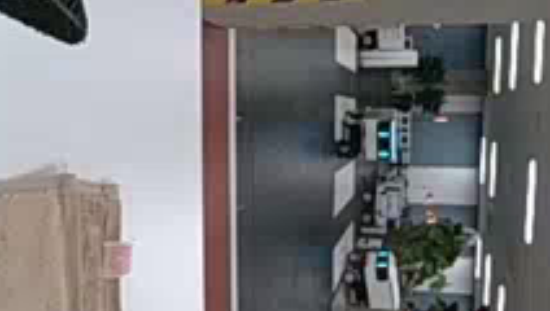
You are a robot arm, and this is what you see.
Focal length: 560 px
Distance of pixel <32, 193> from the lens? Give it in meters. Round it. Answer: 0.3
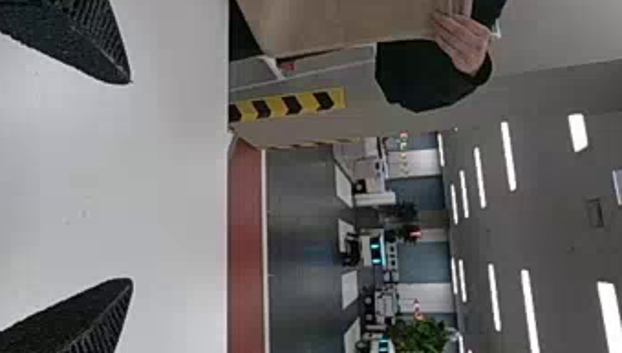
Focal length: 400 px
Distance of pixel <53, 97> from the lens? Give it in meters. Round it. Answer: 0.3
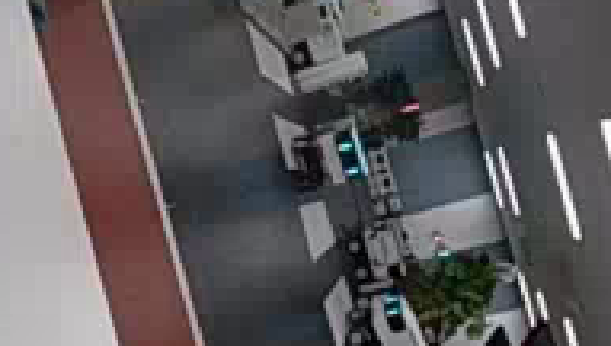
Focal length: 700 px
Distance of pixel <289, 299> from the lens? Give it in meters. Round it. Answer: 5.3
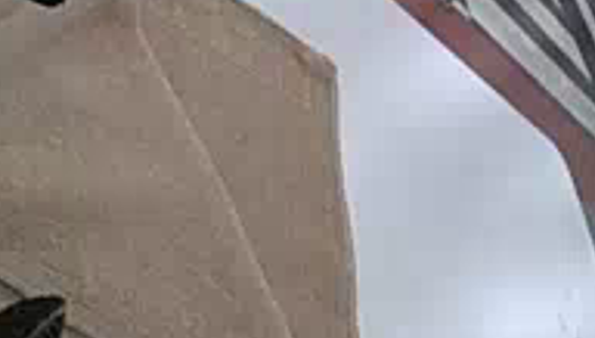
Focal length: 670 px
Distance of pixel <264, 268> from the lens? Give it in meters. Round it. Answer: 0.4
